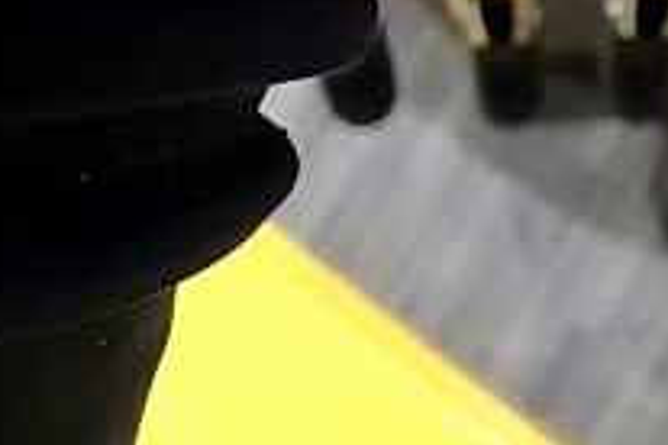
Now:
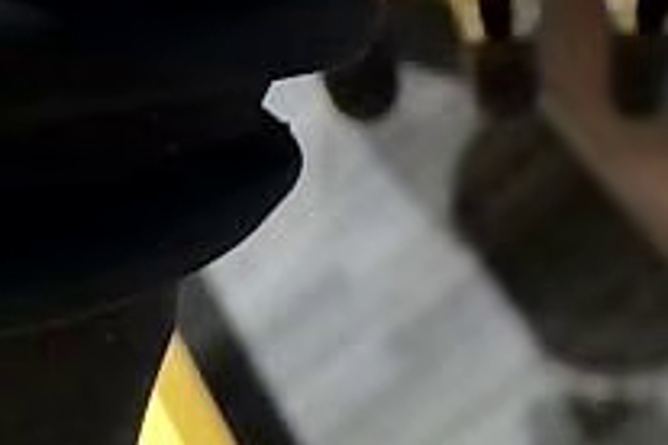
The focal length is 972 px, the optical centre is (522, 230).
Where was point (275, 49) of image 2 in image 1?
on the gripper
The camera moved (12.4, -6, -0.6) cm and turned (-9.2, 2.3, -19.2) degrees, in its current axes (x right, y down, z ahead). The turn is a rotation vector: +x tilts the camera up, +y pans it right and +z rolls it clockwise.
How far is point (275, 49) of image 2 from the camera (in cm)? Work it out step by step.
Match in image 1: it moves with the camera, so can't triangulate
Estimated depth ≈ 6.2 cm
